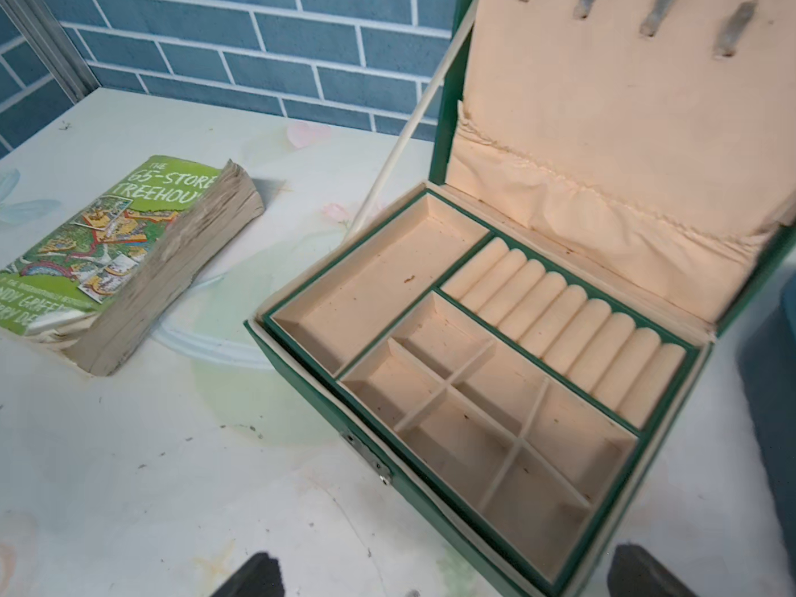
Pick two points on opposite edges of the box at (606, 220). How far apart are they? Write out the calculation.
Real size ≈ 23.9 cm
Endpoints: (440, 114), (741, 306)
Size in pixels = sqrt((741 - 440)^2 + (306 - 114)^2) = 357 px
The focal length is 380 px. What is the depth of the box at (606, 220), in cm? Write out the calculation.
Depth = focal length * real size / size in pixels = 380 * 23.9 / 357 = 25.4 cm
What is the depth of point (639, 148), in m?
0.231
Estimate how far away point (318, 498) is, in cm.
24.8
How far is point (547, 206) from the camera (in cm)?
26.7
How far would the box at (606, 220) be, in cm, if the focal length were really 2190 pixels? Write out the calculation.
Depth = focal length * real size / size in pixels = 2190 * 23.9 / 357 = 146.6 cm
